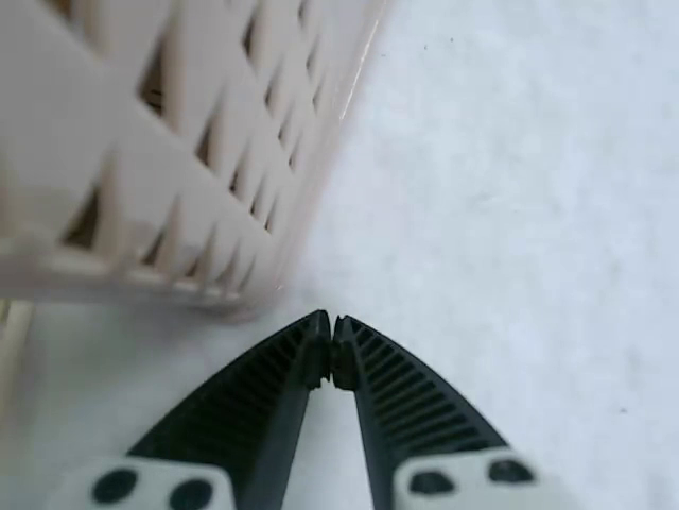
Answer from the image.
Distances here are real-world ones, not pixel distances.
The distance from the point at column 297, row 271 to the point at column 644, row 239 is 10.8 centimeters.
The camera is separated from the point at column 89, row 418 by 13.9 centimeters.
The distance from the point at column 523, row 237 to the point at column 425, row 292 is 3.5 centimeters.
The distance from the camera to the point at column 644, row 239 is 14.9 centimeters.
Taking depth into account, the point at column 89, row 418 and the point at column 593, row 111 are 18.0 centimeters apart.
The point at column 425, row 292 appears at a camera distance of 14.7 centimeters.
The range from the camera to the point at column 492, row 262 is 14.9 centimeters.
